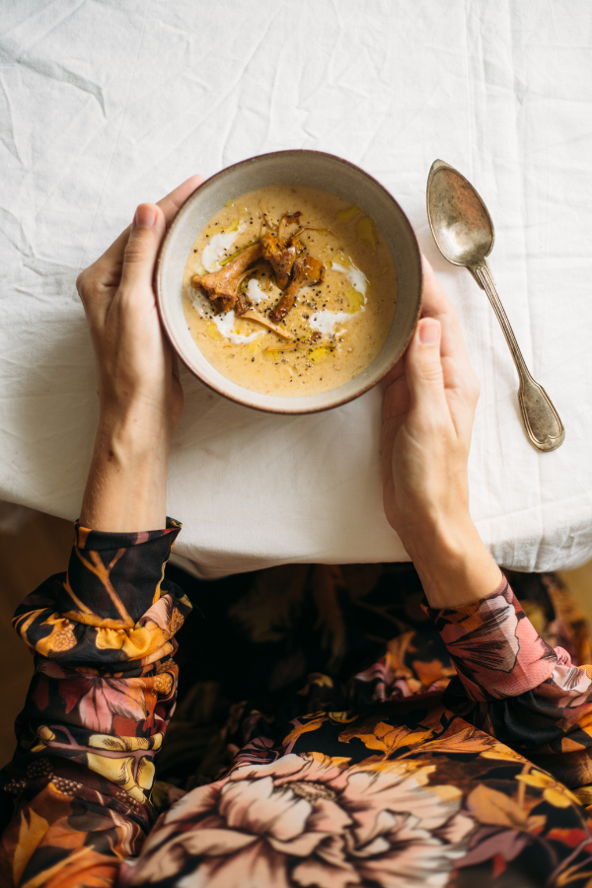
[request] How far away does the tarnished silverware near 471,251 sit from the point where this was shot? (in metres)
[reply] Roughly 0.385 metres from the viewpoint.
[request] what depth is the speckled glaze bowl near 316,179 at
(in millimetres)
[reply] It's roughly 356 millimetres from the lens.
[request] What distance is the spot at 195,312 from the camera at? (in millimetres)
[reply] About 365 millimetres.
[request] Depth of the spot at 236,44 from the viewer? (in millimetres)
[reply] Depth: 393 millimetres.
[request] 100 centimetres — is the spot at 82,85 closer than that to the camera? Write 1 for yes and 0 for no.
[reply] 1
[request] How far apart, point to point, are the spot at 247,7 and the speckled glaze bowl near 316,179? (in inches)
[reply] I get 5.4 inches.
